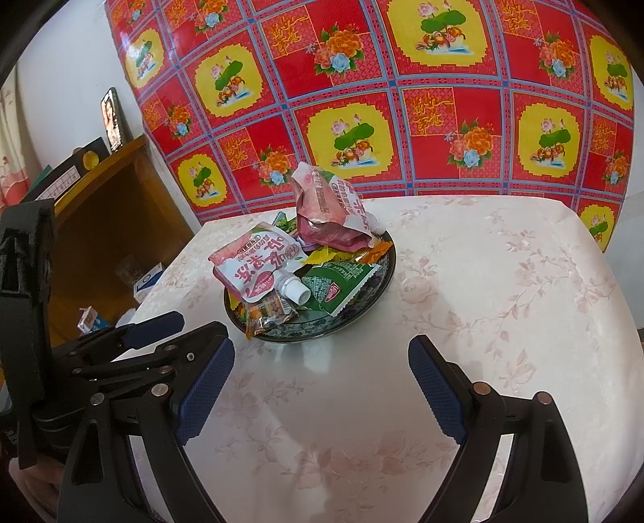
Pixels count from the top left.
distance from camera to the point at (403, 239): 25.3cm
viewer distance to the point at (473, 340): 15.2cm
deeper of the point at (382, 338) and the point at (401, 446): the point at (382, 338)
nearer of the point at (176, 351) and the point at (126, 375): the point at (126, 375)
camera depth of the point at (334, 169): 34.0cm
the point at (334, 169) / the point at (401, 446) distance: 34.0cm
